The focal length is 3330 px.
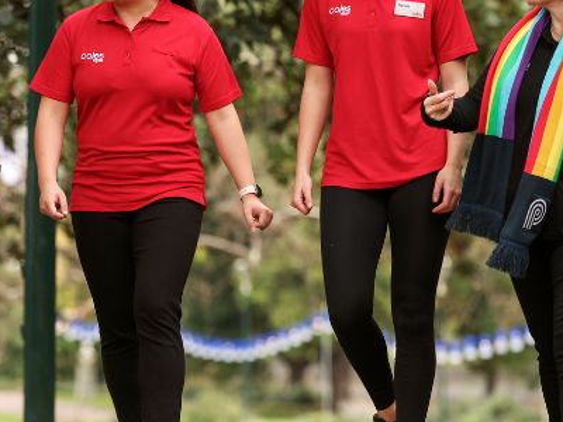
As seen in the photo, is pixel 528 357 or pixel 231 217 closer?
pixel 231 217

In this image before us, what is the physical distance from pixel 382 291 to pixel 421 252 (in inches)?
1495

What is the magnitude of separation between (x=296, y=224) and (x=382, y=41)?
4136cm

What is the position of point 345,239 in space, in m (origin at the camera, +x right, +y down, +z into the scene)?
(0.22, 0.10, 11.39)

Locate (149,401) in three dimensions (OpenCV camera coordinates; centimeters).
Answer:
(-45, 65, 1143)

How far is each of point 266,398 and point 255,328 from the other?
217 cm

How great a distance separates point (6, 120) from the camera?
2184 centimetres

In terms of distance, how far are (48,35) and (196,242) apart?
4.16 metres

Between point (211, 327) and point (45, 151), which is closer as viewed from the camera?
point (45, 151)

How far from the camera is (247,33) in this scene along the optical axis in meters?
19.8

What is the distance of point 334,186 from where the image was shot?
11.5m

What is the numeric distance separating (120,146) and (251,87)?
12.7 m

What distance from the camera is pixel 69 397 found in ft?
254

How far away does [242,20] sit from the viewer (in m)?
19.8

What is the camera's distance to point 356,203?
11.4 metres

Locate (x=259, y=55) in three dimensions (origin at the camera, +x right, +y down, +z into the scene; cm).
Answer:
(-14, -103, 2199)

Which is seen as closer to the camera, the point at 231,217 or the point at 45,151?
the point at 45,151

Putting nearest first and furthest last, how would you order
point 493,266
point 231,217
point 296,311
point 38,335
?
point 493,266 < point 38,335 < point 231,217 < point 296,311

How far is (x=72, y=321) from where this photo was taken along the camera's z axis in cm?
5456

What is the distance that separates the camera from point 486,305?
217 ft

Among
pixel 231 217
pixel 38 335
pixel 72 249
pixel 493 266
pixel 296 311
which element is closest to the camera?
pixel 493 266

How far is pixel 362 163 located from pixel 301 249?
43.4 m

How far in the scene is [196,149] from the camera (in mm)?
11602
